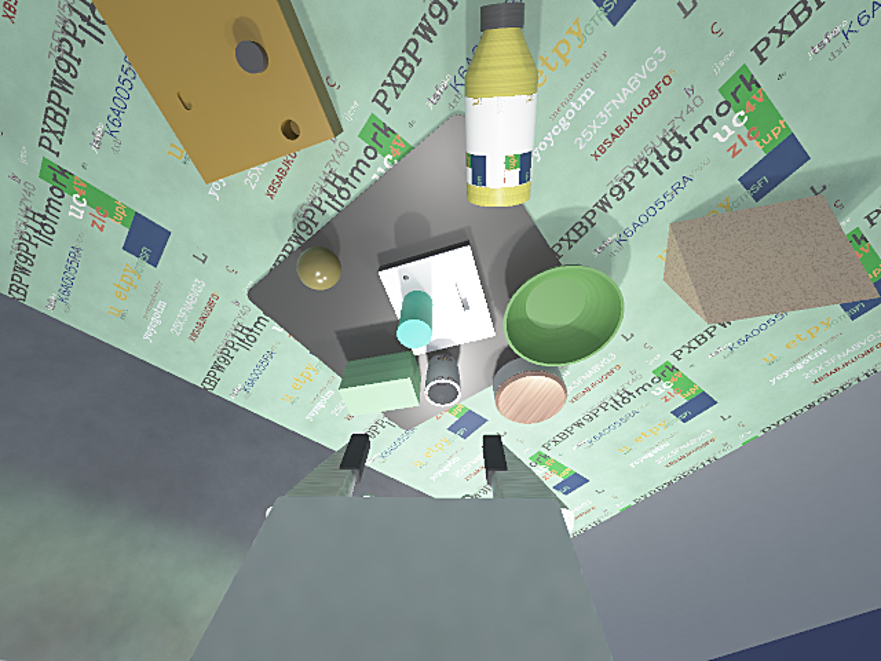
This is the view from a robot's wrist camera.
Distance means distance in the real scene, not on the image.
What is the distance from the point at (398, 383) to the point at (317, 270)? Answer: 147mm
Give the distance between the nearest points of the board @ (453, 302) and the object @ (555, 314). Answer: 18mm
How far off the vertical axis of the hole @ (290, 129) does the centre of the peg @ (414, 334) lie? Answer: 191mm
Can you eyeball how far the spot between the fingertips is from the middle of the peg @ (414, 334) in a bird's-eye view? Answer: 63mm
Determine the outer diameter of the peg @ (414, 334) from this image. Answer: 33mm
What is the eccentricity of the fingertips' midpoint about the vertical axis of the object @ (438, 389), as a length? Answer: 154mm
